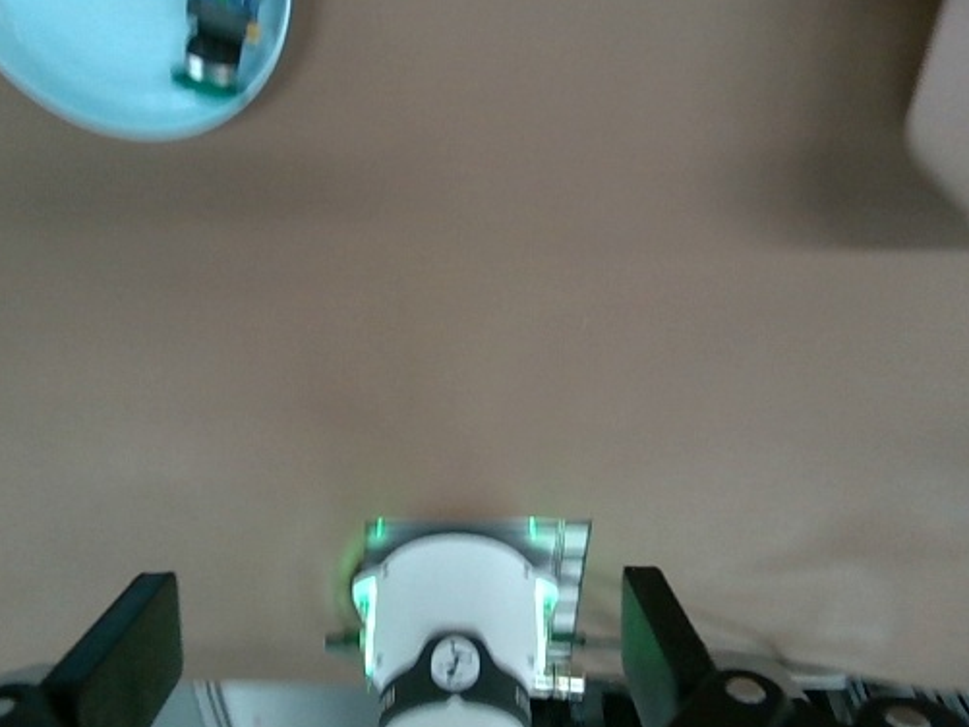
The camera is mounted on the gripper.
Operator: Lateral offset direction of the blue plate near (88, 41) relative to the TCP: left or right? Use a full sentence.
Robot: Relative to the gripper, the blue plate is on the left.
Operator: What forward distance along the gripper's pointing direction separates the fingertips from the blue plate (cm)? Use a full sentence.
Robot: In the gripper's forward direction, the gap from the tips to the blue plate measures 27.7 centimeters.
Operator: Vertically, in the tool's frame, how far is it from the tool tip's line to the blue plate (cm)? Use a full sentence.
Robot: The up/down offset of the blue plate from the tool axis, in the gripper's frame, is 18.6 centimeters up.
